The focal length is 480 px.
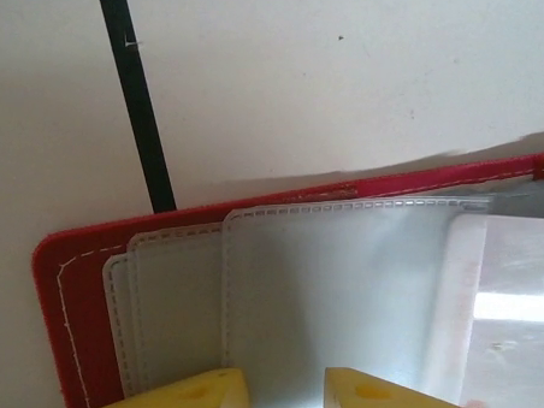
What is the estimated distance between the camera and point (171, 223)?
8.1cm

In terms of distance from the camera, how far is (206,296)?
8.5cm

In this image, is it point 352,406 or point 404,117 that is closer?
point 352,406

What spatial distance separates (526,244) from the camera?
93 millimetres

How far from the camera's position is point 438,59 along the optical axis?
9.4cm

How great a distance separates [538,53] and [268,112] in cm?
6.2

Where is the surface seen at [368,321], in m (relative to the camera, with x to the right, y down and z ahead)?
(0.019, 0.024, 0.095)

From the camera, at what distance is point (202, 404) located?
7.3cm

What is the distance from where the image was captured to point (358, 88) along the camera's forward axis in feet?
0.293

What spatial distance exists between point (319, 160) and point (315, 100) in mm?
11

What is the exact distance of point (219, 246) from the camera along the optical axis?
84mm

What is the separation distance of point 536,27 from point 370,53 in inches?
1.56

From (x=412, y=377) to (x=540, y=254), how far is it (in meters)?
0.037

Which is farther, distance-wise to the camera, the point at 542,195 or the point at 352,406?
the point at 542,195

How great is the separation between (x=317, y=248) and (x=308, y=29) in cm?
3.9

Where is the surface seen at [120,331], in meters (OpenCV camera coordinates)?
(-0.026, 0.022, 0.082)

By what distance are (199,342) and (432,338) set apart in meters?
0.049

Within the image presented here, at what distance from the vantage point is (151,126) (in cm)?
7.9

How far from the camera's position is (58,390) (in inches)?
3.30

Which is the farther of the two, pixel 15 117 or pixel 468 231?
pixel 468 231

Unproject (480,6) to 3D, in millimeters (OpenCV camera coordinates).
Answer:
(41, -39, 94)
